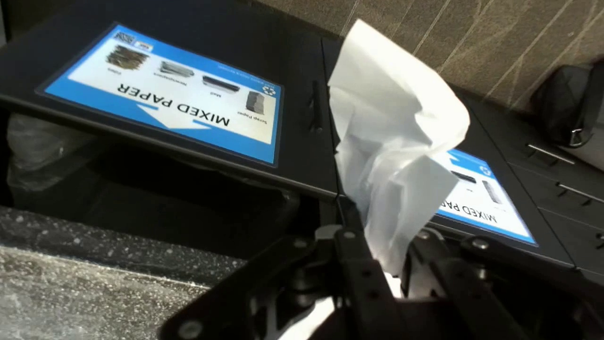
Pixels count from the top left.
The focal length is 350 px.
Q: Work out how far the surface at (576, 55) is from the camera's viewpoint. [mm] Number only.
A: 1066
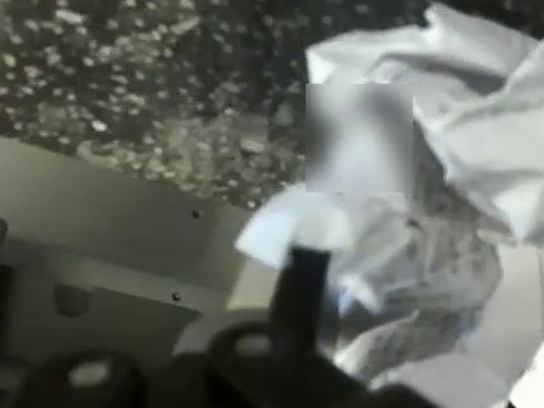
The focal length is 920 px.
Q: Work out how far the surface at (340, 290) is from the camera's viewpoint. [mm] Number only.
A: 137
